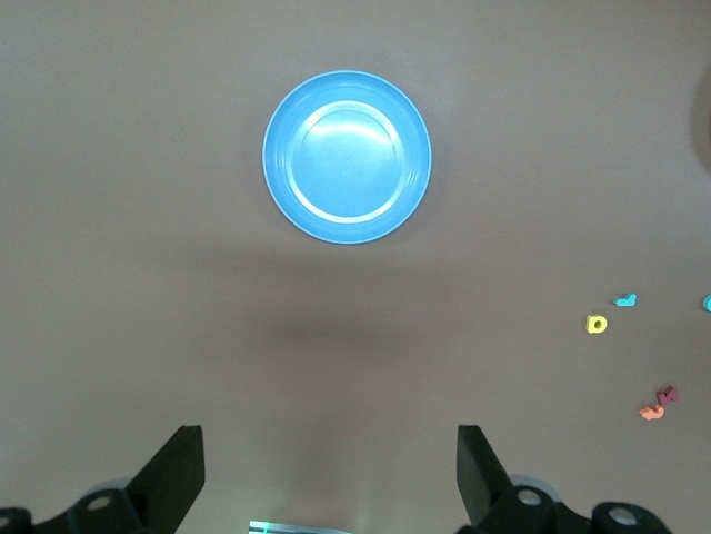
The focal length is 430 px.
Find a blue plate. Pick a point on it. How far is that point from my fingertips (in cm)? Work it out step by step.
Where the fingertips would meet: pixel (331, 434), depth ≈ 16.4 cm
Blue plate: pixel (347, 155), depth ≈ 52.1 cm
Ahead = object depth - fingertip depth = 52.1 - 16.4 = 35.7 cm
Right of the fingertips ≈ -0.4 cm
Down from the fingertips ≈ -20.3 cm
Straight-line distance = sqrt(ahead^2 + right^2 + down^2) = sqrt(35.7^2 + (-0.4)^2 + (-20.3)^2) = 41.1 cm
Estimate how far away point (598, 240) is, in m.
0.56
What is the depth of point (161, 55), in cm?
49.3
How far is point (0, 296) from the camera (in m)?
0.56
